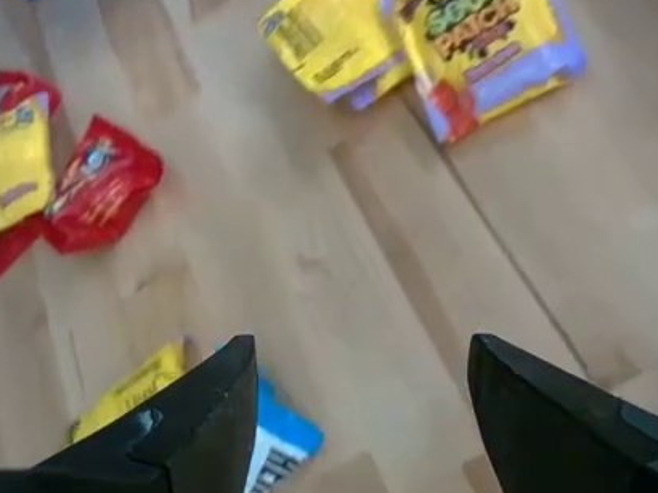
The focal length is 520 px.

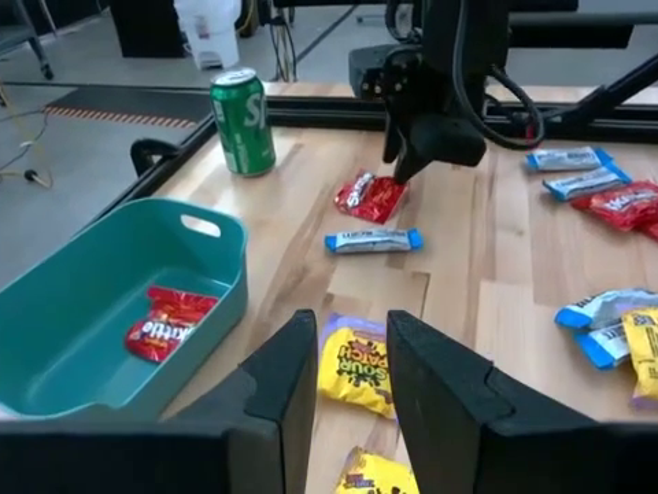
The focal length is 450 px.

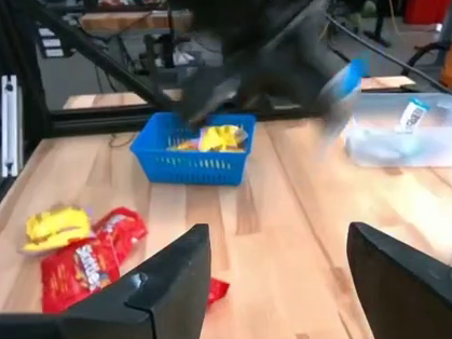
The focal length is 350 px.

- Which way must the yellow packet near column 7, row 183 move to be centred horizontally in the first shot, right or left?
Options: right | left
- right
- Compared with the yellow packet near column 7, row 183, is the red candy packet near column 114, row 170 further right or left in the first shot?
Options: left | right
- right
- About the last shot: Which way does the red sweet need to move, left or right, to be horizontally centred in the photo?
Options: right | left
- right
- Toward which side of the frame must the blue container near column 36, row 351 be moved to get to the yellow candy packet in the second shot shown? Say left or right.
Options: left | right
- right
